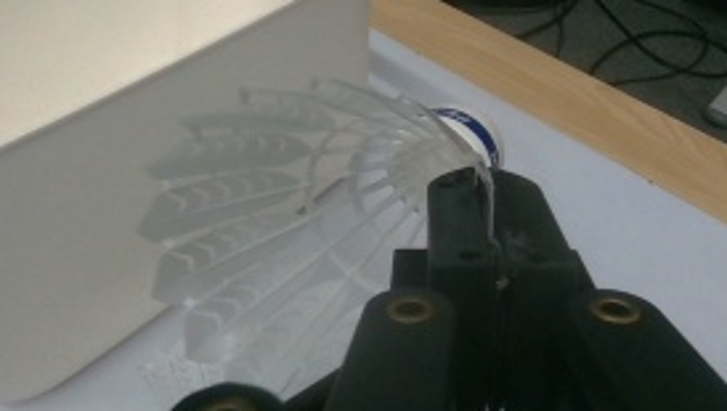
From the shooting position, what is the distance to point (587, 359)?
0.064m

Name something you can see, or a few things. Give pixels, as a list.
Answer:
- shuttlecock (298, 200)

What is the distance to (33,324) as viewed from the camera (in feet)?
0.816

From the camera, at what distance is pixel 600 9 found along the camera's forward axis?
1597 millimetres

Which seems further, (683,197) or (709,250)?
(683,197)

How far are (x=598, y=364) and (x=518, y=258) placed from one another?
0.022m

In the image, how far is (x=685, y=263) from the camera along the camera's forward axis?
325mm

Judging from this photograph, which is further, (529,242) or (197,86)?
(197,86)

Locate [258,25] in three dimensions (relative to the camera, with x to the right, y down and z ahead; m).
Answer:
(-0.041, -0.071, 0.229)

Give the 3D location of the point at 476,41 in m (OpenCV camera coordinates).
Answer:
(0.100, -0.145, 0.498)

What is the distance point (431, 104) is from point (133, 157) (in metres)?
0.238

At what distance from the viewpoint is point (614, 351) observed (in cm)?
6.2

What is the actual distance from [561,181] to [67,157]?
28.0cm

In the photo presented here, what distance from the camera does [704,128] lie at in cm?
128.5

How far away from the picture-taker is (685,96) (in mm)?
1355

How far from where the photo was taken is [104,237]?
0.243m

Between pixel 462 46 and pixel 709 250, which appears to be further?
pixel 462 46

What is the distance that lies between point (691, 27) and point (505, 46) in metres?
1.358
